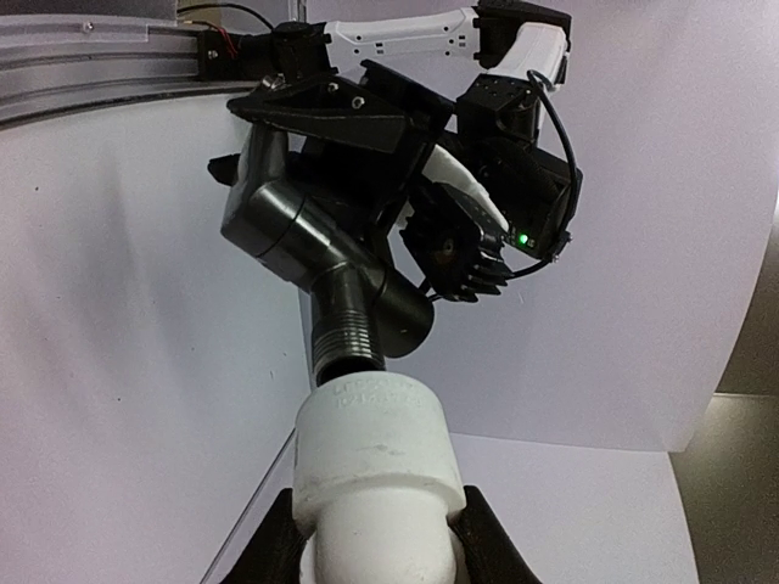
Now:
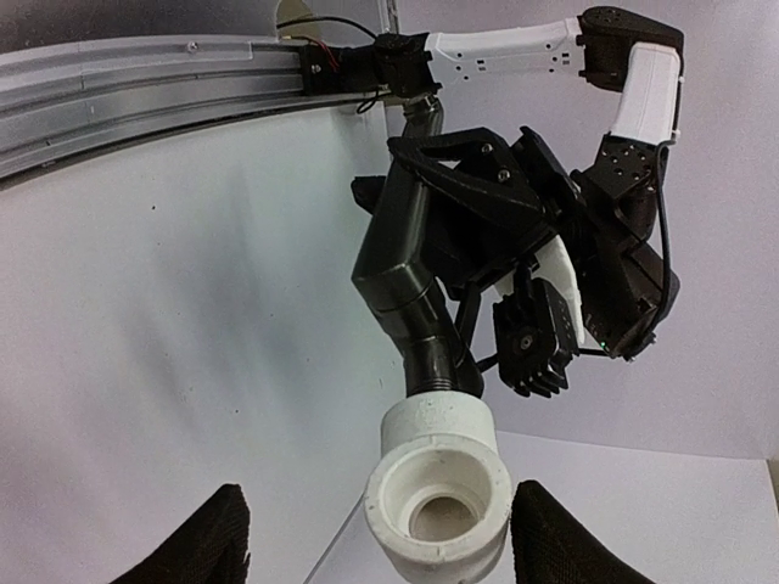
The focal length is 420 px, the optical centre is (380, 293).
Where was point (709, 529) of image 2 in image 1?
[615, 520]
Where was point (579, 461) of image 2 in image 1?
[480, 454]
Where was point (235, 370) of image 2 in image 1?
[118, 357]
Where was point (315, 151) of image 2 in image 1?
[208, 137]
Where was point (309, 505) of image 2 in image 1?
[203, 498]
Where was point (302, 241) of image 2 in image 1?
[189, 228]
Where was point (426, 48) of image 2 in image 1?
[326, 31]
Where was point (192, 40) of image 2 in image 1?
[88, 20]
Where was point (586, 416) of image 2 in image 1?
[485, 410]
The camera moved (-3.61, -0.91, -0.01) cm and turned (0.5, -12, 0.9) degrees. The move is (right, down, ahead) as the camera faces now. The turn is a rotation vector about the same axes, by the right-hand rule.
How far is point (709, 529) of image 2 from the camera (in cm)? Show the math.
In image 1: (615, 520)
Lens distortion: too large to triangulate
Depth by eye ≈ 58.3 cm
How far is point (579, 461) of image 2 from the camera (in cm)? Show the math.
In image 1: (480, 454)
Lens distortion: too large to triangulate
Depth by eye ≈ 84.2 cm
